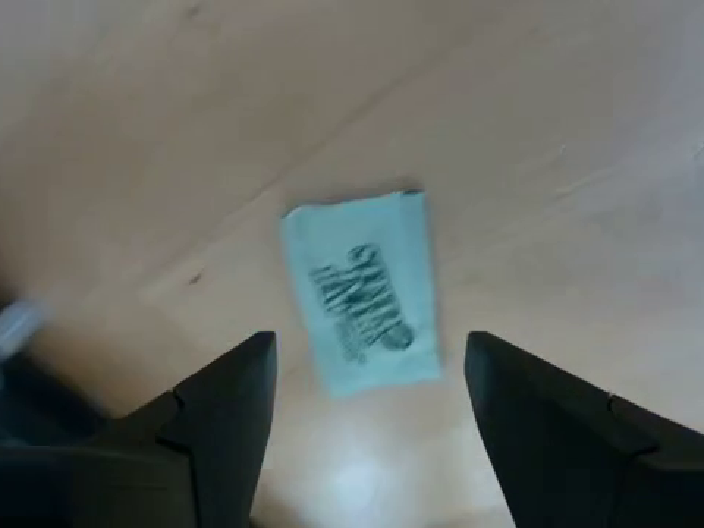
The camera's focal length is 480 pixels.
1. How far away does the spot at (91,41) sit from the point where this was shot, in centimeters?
about 9.6 centimeters
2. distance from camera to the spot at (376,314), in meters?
about 0.133 meters
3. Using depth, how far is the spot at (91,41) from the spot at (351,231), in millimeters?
about 71 millimeters
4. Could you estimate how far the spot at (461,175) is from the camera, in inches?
about 4.3 inches
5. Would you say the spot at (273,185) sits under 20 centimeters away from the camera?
yes
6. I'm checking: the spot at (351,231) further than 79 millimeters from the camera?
yes
